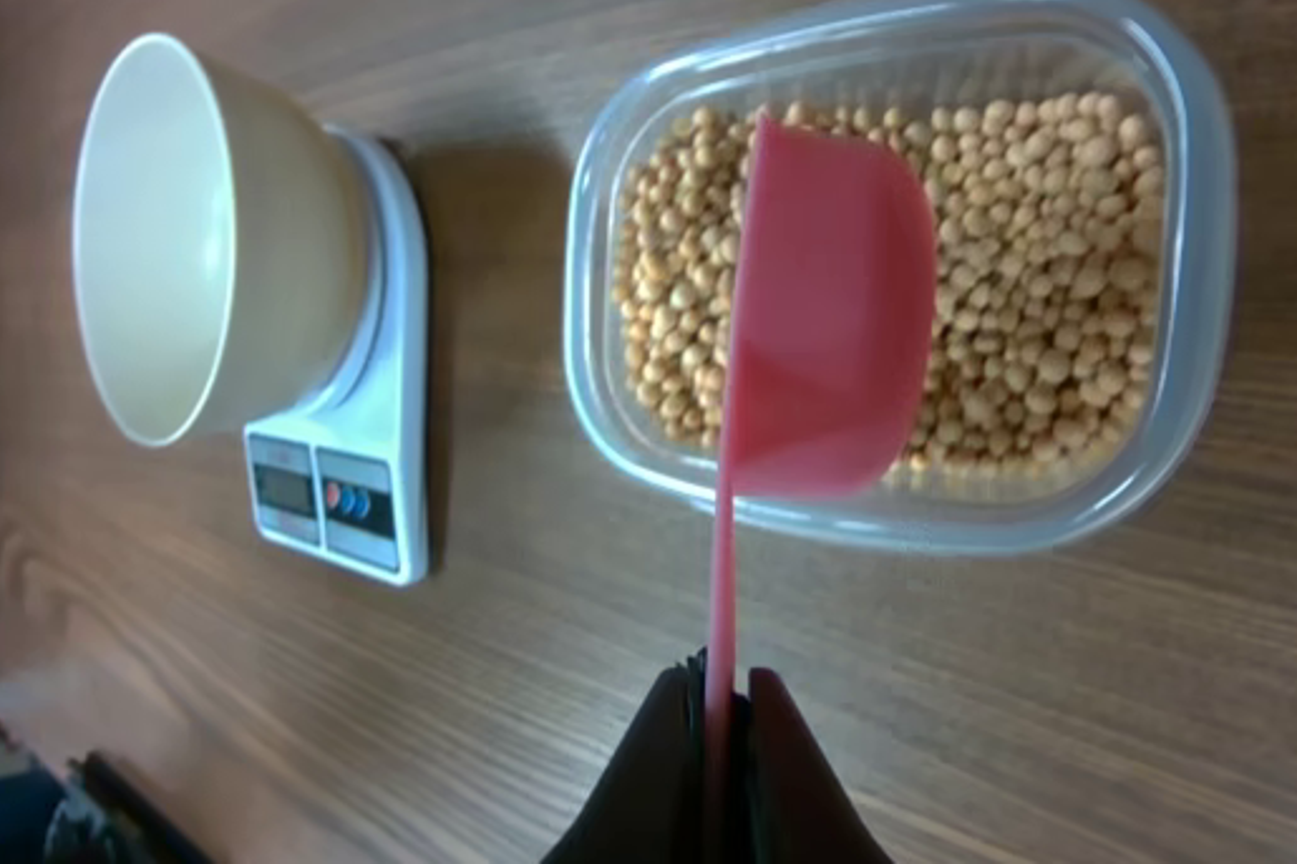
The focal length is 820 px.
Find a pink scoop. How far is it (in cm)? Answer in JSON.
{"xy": [839, 233], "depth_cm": 13.3}
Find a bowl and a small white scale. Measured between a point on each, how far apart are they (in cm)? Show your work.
Bowl: pixel (185, 233), depth ≈ 40.6 cm
Small white scale: pixel (336, 452), depth ≈ 40.3 cm
Difference in the image plane ≈ 13.5 cm
Depth difference = 40.6 - 40.3 = 0.3 cm
Straight-line distance = √(difference in the image plane² + depth difference²) = √(13.5² + 0.3²) = 13.5 cm
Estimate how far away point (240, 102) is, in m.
0.30
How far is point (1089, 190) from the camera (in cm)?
18.3
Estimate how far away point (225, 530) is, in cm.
52.9
